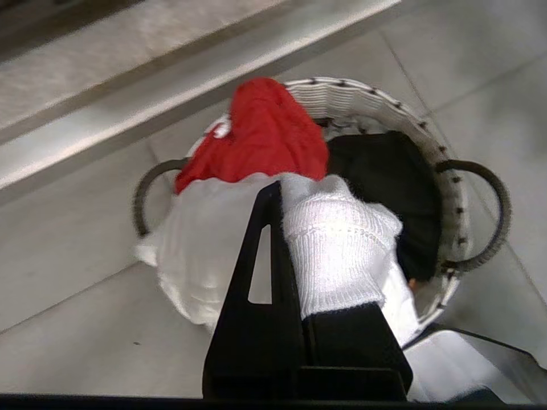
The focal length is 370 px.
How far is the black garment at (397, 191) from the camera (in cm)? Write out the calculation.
Real span ≈ 18.3 cm
Endpoints: (355, 135), (438, 247)
Span in pixels = √((438 − 355)² + (247 − 135)²) = 139 px
Distance from the camera = focal length × real span / span in pixels = 370 × 18.3 / 139 = 48.7 cm
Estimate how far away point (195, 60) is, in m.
0.623
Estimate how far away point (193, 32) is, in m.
0.557
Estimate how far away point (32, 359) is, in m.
0.751
